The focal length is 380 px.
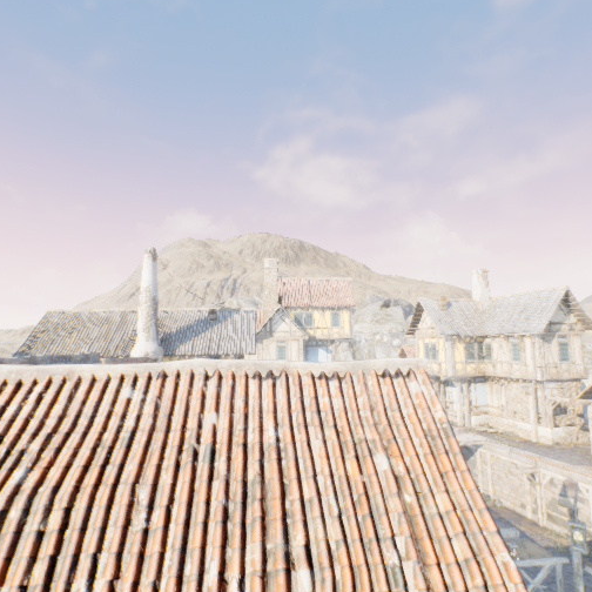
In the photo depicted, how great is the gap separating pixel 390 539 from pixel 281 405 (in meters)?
1.93

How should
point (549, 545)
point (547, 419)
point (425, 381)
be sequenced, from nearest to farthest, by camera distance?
point (425, 381) → point (549, 545) → point (547, 419)

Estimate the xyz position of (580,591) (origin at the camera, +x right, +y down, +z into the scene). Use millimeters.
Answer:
(6611, 6914, 8658)

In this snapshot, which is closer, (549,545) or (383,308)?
(549,545)

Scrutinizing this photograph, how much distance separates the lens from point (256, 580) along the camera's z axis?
10.8 ft

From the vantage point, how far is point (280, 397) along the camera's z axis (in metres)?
5.01

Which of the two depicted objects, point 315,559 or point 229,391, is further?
point 229,391

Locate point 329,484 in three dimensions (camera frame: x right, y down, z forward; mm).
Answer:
(361, 2076, 4045)

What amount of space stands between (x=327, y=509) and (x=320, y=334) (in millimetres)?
30465

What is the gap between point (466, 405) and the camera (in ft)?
92.5

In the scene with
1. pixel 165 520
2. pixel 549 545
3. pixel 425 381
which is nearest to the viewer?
pixel 165 520

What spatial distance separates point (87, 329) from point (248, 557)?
2333 cm

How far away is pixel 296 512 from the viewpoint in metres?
3.81

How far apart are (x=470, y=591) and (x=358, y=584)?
103 cm

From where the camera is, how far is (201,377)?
5098 mm

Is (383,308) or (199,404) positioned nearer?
(199,404)

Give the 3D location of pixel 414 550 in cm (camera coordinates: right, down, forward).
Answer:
(114, 248, 359)

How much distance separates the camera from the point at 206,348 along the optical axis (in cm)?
2229

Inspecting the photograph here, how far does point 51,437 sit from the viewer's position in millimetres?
4299

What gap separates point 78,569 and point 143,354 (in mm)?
18582

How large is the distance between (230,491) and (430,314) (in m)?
27.3

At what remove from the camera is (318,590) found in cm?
333

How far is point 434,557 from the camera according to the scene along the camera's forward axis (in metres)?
3.57
